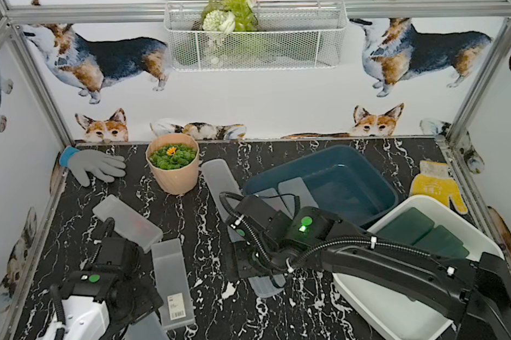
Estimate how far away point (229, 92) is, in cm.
116.3
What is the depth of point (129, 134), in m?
1.269
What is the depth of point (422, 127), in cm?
126.7
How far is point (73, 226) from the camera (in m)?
1.054
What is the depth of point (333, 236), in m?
0.548
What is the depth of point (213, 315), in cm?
89.9
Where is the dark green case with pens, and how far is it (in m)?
(411, 224), 0.994 m
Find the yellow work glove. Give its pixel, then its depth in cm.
(434, 180), 112.7 cm
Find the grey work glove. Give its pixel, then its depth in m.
(83, 162), 1.189 m
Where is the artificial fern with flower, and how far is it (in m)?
(232, 11), 0.836 m
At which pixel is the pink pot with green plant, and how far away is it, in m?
(172, 158), 1.032 m
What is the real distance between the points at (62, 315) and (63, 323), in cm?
1.6
